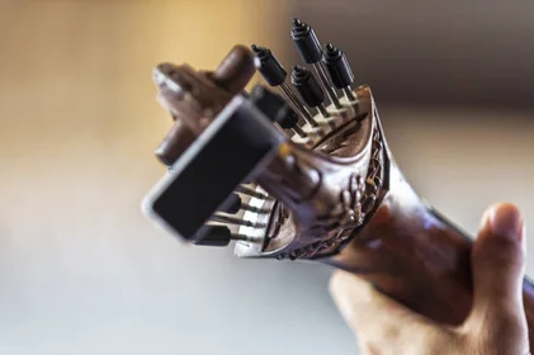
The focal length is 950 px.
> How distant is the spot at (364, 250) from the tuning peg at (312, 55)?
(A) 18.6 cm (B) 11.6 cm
B
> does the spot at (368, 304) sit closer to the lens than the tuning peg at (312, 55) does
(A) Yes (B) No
B
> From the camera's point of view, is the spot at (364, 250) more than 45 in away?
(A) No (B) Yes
A
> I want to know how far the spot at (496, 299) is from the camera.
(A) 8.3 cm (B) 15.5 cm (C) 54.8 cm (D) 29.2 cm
C
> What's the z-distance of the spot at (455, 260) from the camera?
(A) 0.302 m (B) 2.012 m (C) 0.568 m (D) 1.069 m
C
